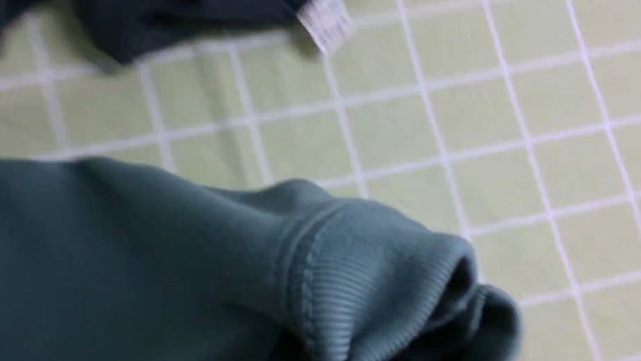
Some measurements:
depth from camera for the small white label
Answer: In camera coordinates, the small white label has a depth of 31.3 cm.
What is the true 3D distance from the spot at (x=626, y=200) to the spot at (x=42, y=114)?
Answer: The distance from the spot at (x=626, y=200) to the spot at (x=42, y=114) is 29.6 cm.
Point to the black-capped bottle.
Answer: I can't find the black-capped bottle in this picture.
What's the distance from my viewpoint to the spot at (x=262, y=45)?
Answer: The spot at (x=262, y=45) has a depth from the camera of 31.4 cm.
